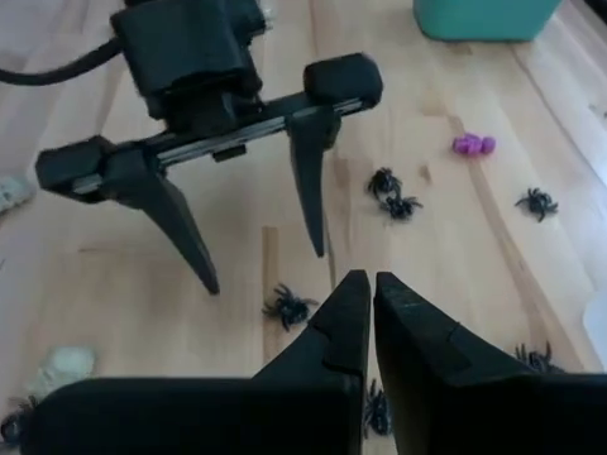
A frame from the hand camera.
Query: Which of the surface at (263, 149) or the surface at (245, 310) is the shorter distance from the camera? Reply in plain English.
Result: The surface at (245, 310) is closer.
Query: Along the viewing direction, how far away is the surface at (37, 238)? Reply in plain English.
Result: Maybe 288 millimetres.
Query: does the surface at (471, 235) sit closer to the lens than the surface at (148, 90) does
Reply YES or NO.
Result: NO
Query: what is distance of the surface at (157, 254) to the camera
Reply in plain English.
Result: 279 millimetres or so.
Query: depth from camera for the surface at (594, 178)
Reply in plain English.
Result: Estimated at 311 millimetres.
